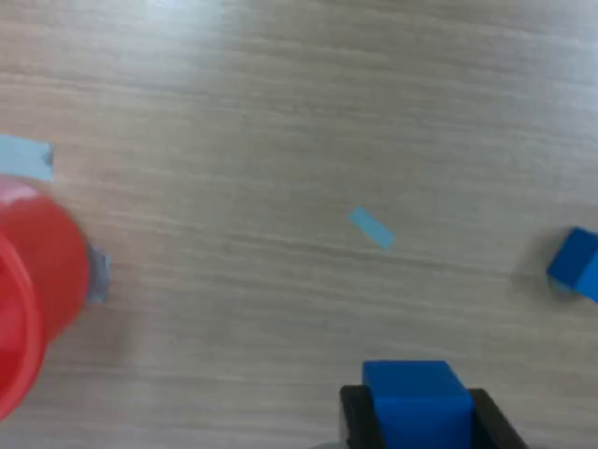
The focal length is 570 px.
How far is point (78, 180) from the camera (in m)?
0.253
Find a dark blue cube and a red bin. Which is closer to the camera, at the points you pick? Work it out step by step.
Dark blue cube: at (422, 404), depth ≈ 14.8 cm
Red bin: at (44, 259), depth ≈ 20.4 cm
Compare the depths: 14.8 < 20.4
Closer to the camera: dark blue cube
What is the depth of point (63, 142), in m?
0.249
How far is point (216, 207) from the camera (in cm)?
25.6
